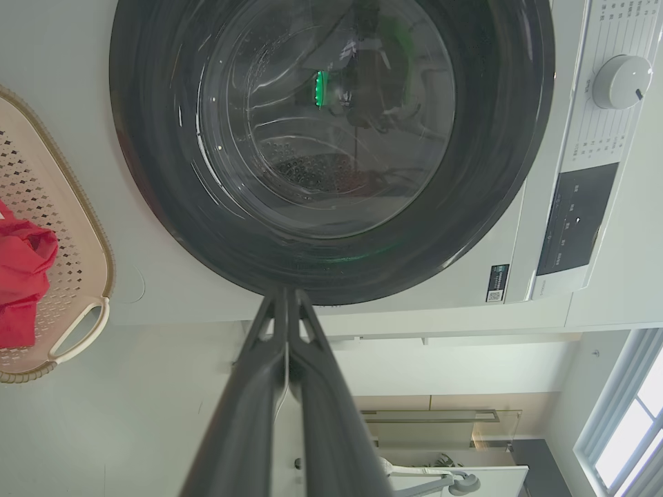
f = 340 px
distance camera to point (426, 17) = 35.2 cm
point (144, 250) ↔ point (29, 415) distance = 29.5 cm
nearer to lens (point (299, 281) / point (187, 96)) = Point (187, 96)
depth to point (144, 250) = 45.1 cm
